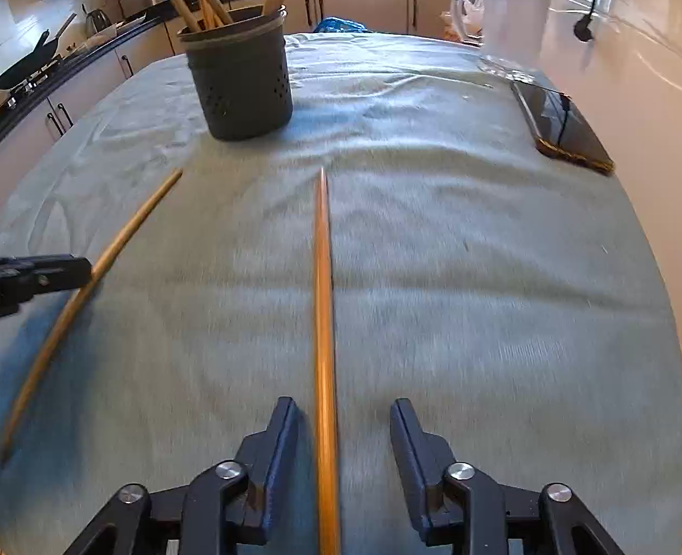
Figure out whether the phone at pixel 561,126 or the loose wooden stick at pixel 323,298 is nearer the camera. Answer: The loose wooden stick is closer to the camera.
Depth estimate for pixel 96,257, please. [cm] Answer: Approximately 18.4 cm.
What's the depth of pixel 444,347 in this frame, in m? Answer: Depth: 0.137 m.
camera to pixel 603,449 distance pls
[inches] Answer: 4.0 in.
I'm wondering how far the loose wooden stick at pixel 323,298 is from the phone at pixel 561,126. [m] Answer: About 0.285 m apart.
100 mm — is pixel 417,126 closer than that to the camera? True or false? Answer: false
